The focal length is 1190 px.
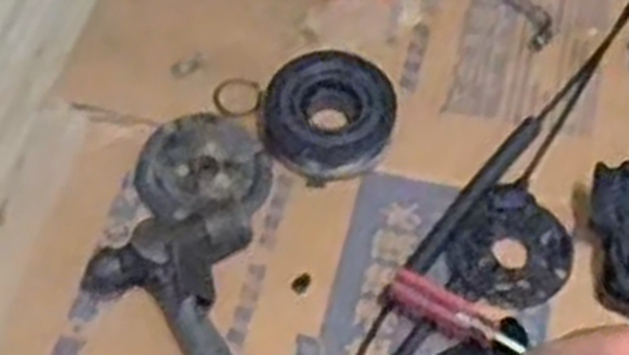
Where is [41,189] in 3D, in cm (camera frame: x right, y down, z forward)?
(-21.8, 1.0, 96.9)

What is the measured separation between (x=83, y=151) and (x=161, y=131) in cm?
6.9

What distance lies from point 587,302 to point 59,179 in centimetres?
43.0

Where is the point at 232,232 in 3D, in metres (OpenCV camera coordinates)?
(-0.061, 0.041, 0.890)

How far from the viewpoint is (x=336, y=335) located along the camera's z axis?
87.5 cm

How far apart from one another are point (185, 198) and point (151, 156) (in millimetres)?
46

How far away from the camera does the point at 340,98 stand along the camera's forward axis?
0.972 m

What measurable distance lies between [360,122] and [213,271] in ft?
0.602

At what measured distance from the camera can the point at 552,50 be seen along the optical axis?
1036 millimetres

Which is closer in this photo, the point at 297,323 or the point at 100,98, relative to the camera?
the point at 297,323

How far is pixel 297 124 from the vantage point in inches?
37.99

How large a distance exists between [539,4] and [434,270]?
1.000 feet

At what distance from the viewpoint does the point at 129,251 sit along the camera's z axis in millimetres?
873

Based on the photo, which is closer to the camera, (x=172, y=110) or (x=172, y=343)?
(x=172, y=343)

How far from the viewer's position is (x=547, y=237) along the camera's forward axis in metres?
0.907

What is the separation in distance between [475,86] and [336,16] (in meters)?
0.142

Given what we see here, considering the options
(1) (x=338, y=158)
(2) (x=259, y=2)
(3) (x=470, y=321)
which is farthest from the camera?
(2) (x=259, y=2)

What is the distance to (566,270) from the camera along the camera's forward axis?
0.889m

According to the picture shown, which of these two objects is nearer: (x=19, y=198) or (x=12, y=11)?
(x=19, y=198)

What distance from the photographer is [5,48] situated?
3.487 feet

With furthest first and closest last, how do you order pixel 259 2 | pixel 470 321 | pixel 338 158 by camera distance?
pixel 259 2 > pixel 338 158 > pixel 470 321

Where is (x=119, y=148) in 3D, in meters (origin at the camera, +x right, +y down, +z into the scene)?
(-0.160, -0.024, 0.985)

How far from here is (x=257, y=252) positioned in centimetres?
92.2
